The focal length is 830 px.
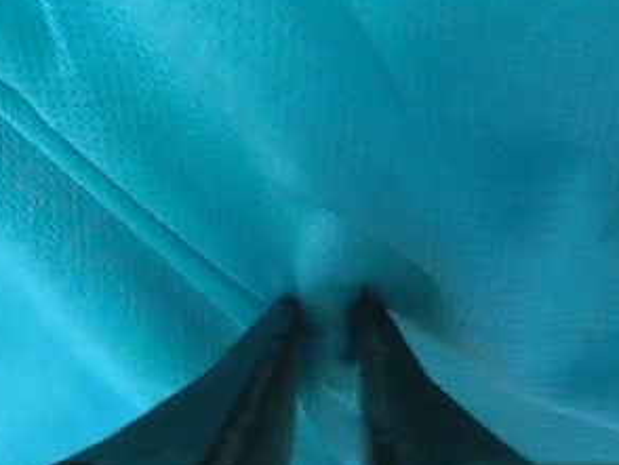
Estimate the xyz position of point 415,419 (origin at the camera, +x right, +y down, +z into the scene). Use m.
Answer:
(0.012, 0.021, 0.092)

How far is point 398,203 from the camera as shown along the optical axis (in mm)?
130

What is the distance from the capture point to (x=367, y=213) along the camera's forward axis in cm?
13.1

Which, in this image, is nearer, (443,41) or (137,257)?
(443,41)

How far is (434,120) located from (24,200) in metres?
0.07

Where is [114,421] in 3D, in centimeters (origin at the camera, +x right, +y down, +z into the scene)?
(-3.9, 3.8, 17.1)

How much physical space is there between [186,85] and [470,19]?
4.2 cm

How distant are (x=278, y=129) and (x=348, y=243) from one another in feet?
0.08

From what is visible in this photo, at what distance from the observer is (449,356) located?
0.15 metres

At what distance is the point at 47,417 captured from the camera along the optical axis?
0.572ft

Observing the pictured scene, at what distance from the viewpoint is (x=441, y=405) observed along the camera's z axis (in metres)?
0.10

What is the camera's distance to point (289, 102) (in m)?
0.12

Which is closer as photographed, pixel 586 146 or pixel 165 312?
pixel 586 146

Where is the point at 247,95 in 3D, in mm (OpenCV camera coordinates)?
(-9, -20, 121)

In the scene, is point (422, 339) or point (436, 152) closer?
point (436, 152)

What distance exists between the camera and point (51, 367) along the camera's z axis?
16.5cm

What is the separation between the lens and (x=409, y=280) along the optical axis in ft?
0.46

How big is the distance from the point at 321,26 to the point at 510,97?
0.03m

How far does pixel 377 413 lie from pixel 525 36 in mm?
57

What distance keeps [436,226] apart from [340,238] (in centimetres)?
1.6

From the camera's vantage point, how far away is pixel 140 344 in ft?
0.50
